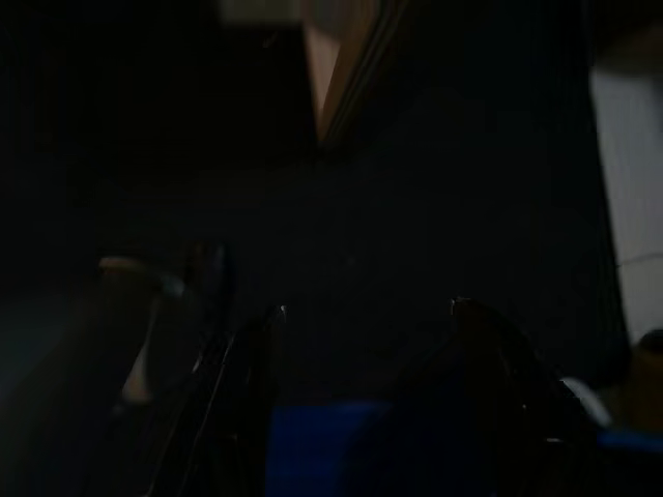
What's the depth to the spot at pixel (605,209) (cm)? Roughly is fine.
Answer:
70 centimeters
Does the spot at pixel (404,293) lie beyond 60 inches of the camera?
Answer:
nope
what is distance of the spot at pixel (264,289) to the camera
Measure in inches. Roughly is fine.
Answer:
25 inches
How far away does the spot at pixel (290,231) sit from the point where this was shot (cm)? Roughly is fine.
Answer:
64 centimeters
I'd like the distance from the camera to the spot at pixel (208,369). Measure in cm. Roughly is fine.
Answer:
8 centimeters
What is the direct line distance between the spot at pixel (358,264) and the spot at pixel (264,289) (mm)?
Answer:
151 millimeters
